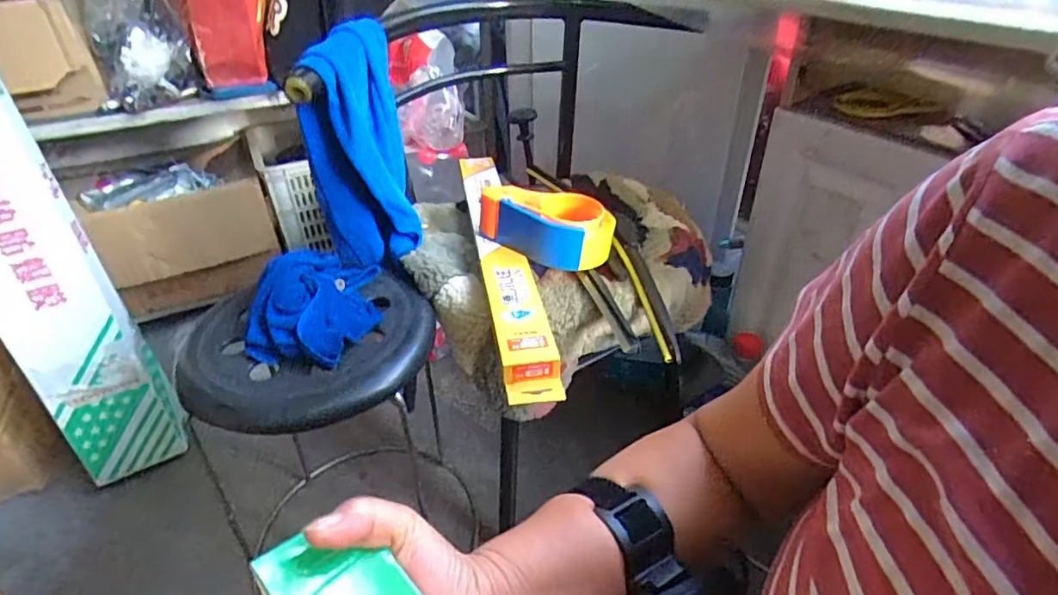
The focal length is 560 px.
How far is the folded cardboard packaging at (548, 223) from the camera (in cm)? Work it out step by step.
Endpoints: (479, 217), (614, 237)
Real size ~ 16.8 cm
Size in the image = sqrt((614 - 479)**2 + (237 - 217)**2) = 136 px
Depth = focal length * real size / size in the image = 560 * 16.8 / 136 = 69.2 cm
